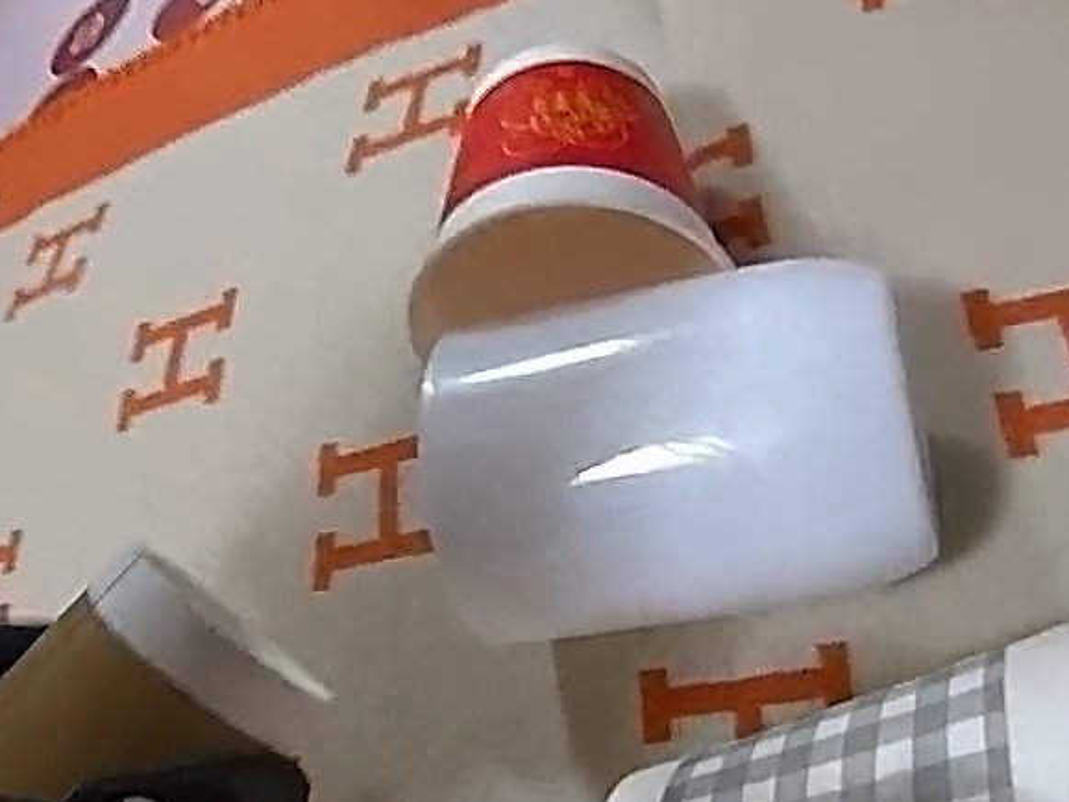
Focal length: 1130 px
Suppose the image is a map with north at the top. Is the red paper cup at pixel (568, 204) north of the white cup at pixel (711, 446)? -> yes
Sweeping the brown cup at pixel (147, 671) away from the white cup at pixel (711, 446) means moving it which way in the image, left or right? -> left
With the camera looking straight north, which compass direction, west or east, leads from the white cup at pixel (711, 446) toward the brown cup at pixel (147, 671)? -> west
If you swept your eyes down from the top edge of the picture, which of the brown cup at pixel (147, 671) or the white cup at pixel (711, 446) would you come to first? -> the white cup
